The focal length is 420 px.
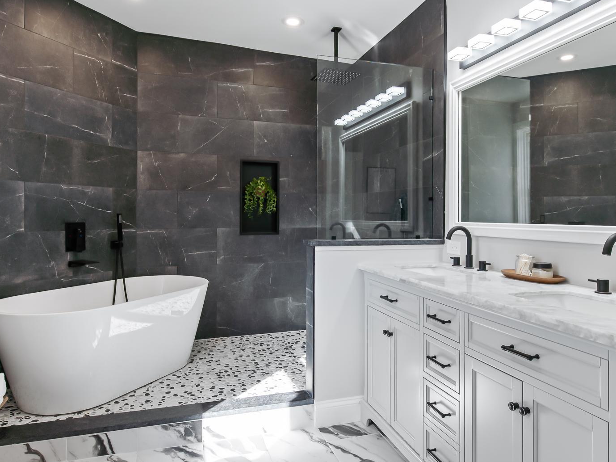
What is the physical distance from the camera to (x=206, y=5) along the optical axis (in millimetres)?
3138

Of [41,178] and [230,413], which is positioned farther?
[41,178]

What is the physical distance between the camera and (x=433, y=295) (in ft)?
6.03

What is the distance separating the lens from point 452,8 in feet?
8.90

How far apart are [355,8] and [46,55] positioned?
2296mm

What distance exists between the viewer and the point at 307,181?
4.15m

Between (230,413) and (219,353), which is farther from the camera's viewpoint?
(219,353)

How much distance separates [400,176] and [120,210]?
2341mm

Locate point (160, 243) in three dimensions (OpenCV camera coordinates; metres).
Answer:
(-1.32, 0.11, 3.74)

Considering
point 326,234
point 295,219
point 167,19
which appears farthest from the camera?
point 295,219

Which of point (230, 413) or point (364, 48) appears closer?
point (230, 413)

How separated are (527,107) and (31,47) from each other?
3.25 m

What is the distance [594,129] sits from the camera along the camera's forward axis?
5.74 feet

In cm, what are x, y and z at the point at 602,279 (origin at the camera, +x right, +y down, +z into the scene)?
(120, 20, 171)

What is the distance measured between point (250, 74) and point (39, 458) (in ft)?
10.9

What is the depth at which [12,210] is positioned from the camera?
2878 millimetres

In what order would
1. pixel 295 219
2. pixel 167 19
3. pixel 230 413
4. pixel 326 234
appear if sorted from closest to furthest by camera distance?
pixel 230 413
pixel 326 234
pixel 167 19
pixel 295 219

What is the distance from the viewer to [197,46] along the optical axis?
3.81m

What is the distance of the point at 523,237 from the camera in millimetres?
2122

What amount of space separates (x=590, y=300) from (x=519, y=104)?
1060 millimetres

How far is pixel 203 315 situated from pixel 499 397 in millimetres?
2924

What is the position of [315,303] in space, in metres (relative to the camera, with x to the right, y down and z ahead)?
(0.04, 0.43, 2.49)

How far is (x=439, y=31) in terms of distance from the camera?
2.82 m
